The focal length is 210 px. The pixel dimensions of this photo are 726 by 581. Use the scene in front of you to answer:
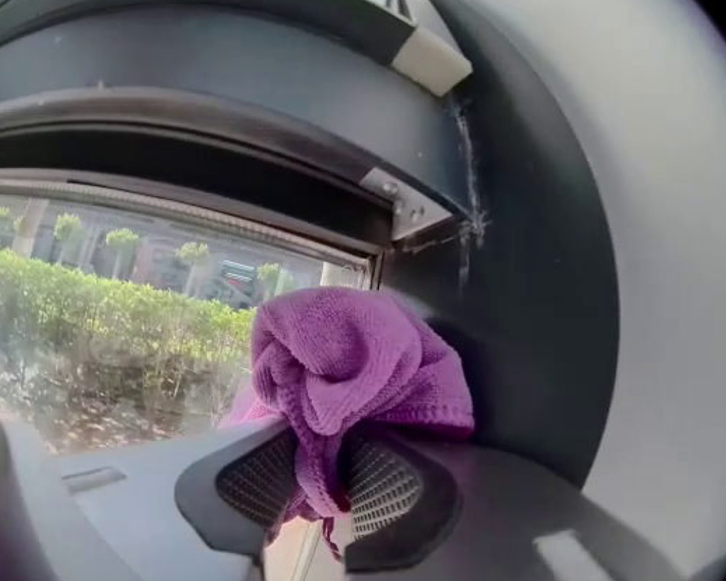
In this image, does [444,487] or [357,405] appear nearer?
[444,487]

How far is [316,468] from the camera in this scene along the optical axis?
0.247 feet

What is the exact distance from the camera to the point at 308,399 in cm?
7.9

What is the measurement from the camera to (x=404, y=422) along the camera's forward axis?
0.080 metres

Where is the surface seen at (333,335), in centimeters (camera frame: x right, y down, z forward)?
(-1.1, 1.8, 8.1)

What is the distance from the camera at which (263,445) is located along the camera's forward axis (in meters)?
0.059

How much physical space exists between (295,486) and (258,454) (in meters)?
0.054

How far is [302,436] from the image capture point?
0.247 ft

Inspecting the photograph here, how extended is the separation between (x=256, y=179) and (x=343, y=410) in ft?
0.400

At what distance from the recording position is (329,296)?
0.086m

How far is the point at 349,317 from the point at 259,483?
0.076m

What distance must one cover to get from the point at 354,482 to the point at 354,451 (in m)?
0.021

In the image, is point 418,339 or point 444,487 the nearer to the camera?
point 444,487

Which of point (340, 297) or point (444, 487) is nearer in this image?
point (444, 487)

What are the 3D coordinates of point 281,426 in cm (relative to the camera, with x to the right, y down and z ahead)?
(-3.3, 5.7, 7.3)

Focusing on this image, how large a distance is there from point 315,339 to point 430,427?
0.200 ft

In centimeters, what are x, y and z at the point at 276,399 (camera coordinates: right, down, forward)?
(-3.9, 5.0, 8.3)

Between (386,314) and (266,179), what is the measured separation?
96mm

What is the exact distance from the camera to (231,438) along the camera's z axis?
2.18 inches

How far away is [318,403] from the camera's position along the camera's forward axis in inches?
2.90

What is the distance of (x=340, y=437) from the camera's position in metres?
0.080
